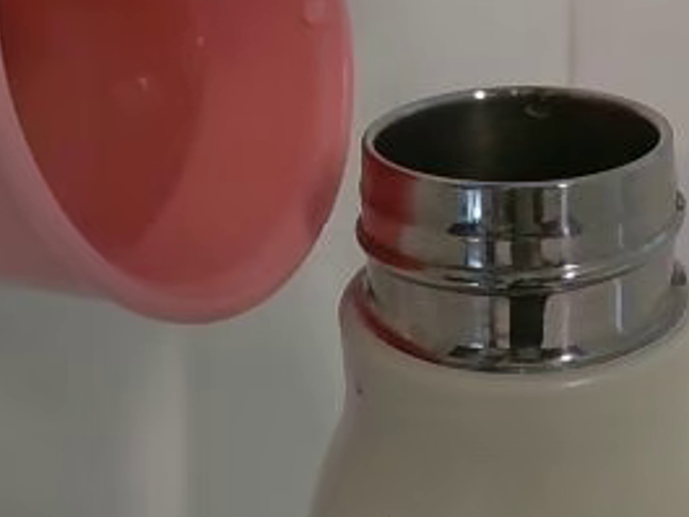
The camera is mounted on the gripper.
Give me the range from the camera to the spot at x=126, y=461. Measure in cm. Just the number.
Answer:
24.5
Give me the range from the camera to the spot at x=302, y=58. Measure in cm. Just the number.
Answer:
16.2
Give me the range from the camera to the spot at x=549, y=263. Measure in cm. Just the number.
Answer:
12.0
Give me the range from the camera to the spot at x=331, y=3. Measure in cm. Just the number.
Answer:
15.9
Give me the range from the camera to the spot at x=201, y=133. Measure in cm. Just the number.
Answer:
16.7
Give me the range from the camera to the spot at x=245, y=6. Measure in cm. Just the number.
Answer:
16.2
How far back from the lens is the spot at x=97, y=372 (cm)? Just the number.
Answer:
23.7
